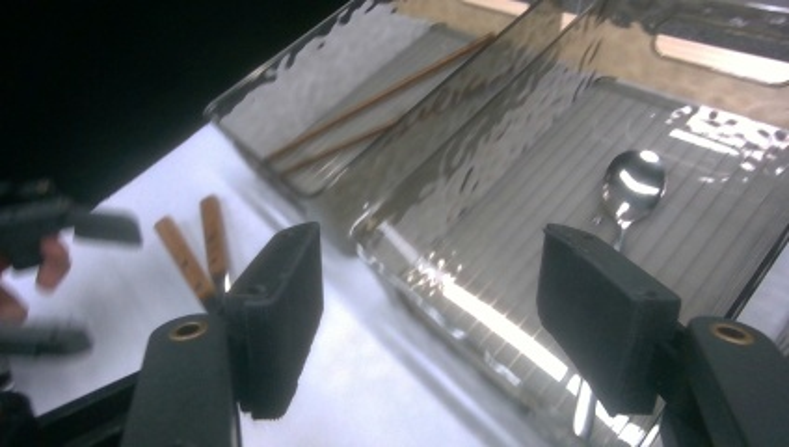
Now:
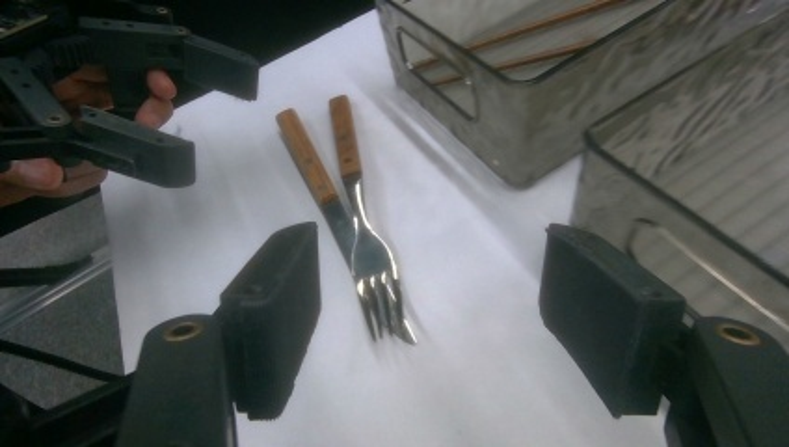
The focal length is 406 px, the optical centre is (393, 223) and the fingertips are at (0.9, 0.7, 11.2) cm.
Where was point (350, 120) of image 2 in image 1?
[218, 218]
